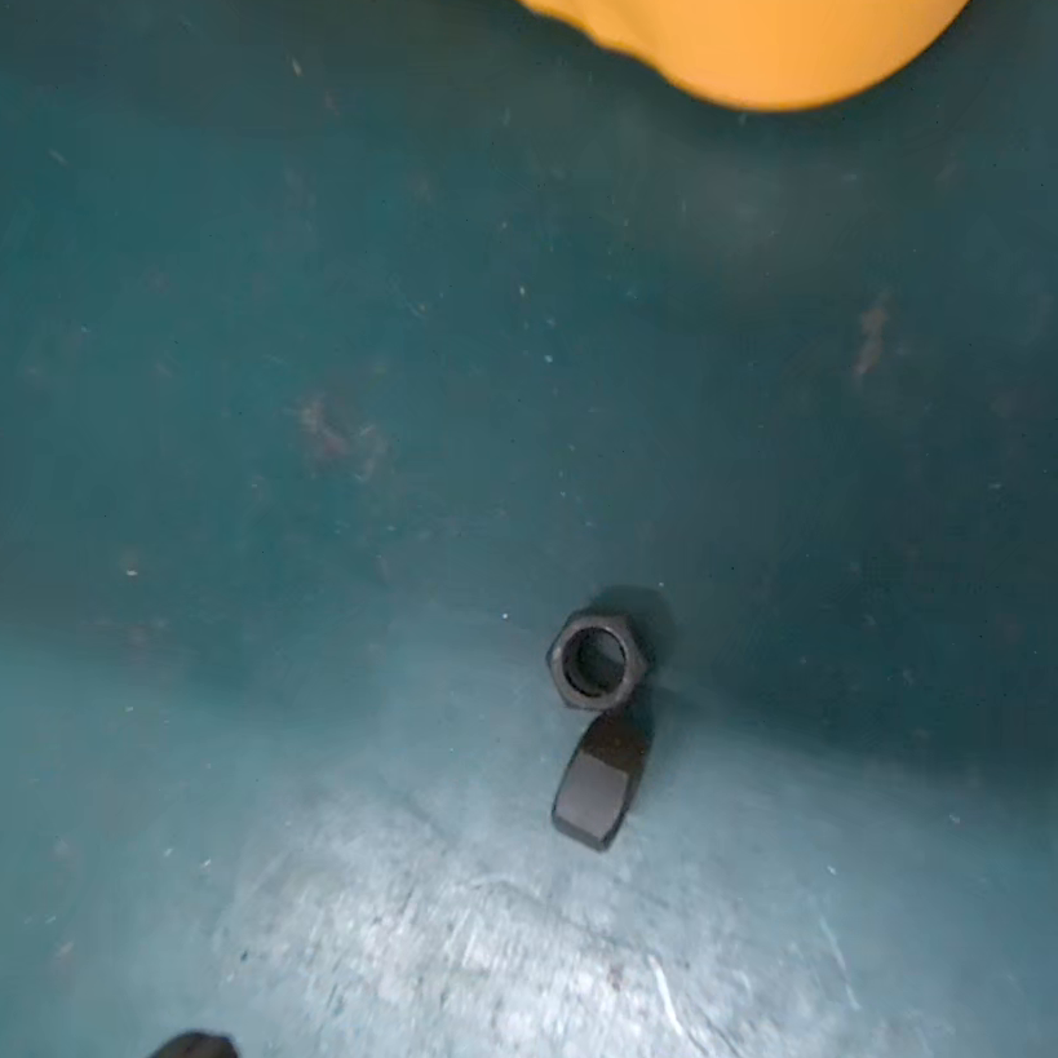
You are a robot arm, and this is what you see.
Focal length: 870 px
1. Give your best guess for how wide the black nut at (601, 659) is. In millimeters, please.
20
